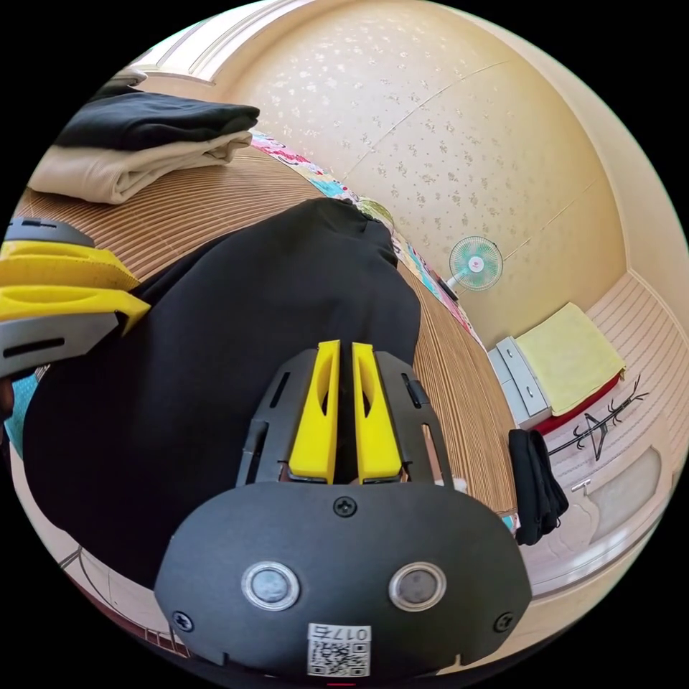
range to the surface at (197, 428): 8.3 centimeters
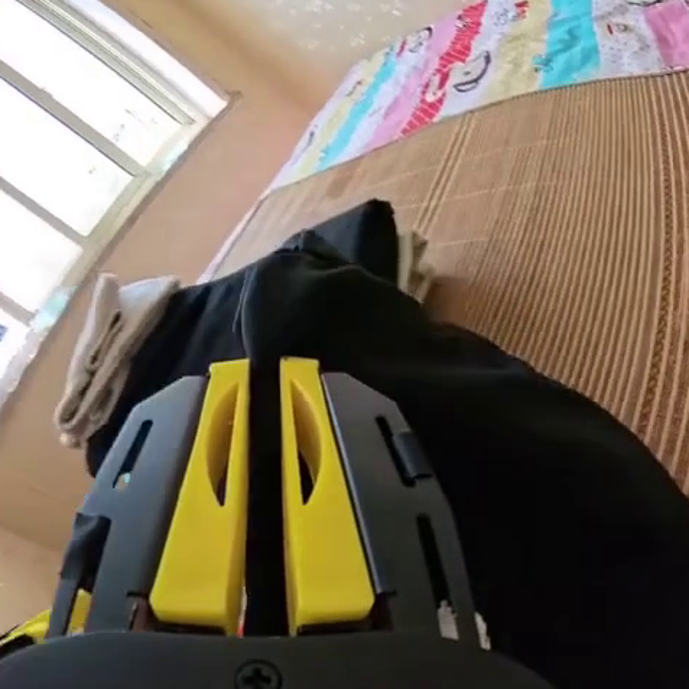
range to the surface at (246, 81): 202.1 centimeters
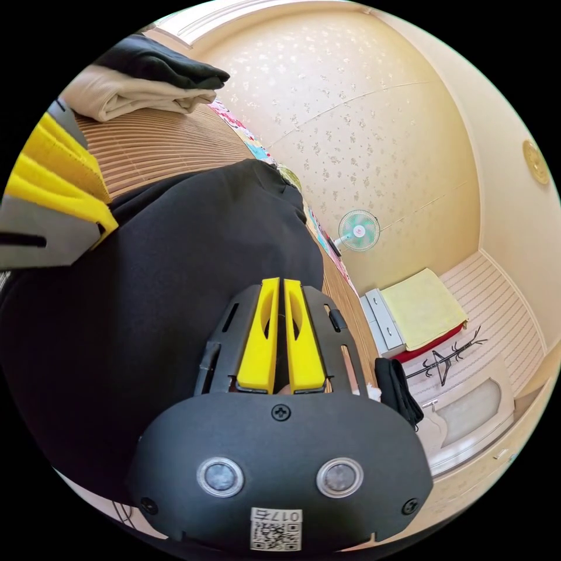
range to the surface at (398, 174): 140.3 centimeters
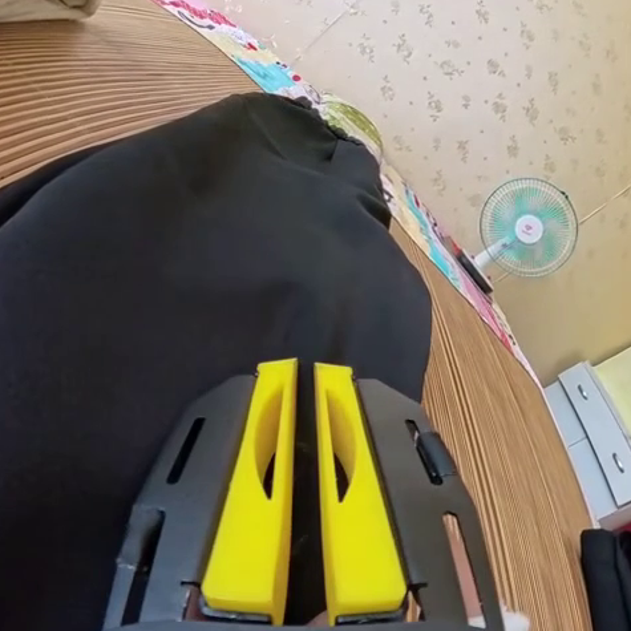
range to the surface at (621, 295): 220.8 centimeters
